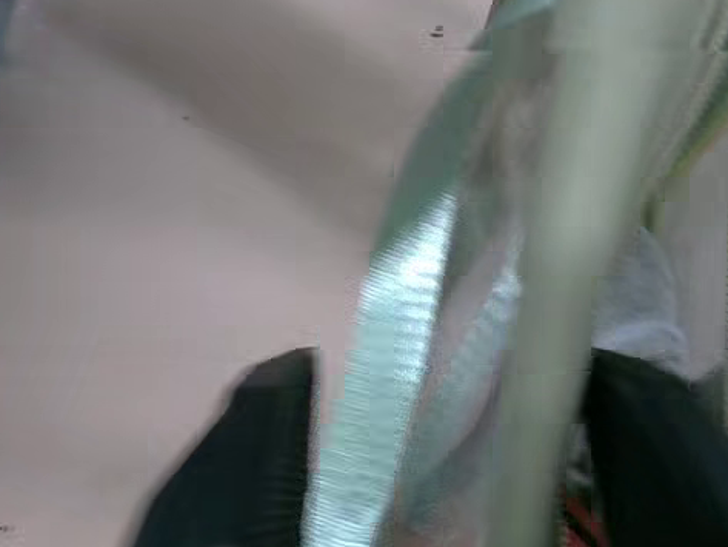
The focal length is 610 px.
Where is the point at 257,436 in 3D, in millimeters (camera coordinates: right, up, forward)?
(-13, -20, 73)

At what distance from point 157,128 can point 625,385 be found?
0.231 m

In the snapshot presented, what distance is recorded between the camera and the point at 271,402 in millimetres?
78

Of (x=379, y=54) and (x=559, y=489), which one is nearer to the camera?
(x=559, y=489)

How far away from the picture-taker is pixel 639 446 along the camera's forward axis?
69mm

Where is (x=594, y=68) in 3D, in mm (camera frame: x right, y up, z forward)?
(27, 24, 72)

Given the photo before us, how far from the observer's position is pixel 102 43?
0.270 m

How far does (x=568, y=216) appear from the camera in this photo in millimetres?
73

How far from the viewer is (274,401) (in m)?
0.079

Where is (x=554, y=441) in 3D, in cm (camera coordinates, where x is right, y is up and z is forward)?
(2.4, -2.1, 7.5)

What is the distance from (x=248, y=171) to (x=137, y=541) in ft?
0.667

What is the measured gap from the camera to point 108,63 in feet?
0.876

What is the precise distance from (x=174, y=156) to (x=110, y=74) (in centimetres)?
4.9

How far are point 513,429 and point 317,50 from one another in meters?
0.241

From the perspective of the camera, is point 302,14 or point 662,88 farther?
point 302,14

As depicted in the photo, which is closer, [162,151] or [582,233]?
[582,233]

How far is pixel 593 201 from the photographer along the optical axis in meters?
0.072

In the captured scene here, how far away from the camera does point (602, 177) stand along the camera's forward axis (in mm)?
72

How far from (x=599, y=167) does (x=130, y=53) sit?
25.1 cm

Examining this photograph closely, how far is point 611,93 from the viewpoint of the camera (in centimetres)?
7.1

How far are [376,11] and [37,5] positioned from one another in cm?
15.0
